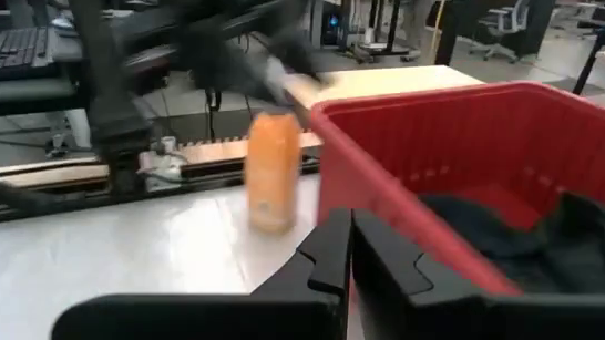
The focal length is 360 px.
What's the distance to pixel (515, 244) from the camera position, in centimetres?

Approximately 45.7 cm.

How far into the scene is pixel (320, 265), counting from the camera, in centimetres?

Around 6.9 cm.

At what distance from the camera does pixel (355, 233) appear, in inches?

Approximately 3.5 in.

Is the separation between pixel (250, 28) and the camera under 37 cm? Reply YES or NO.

YES.

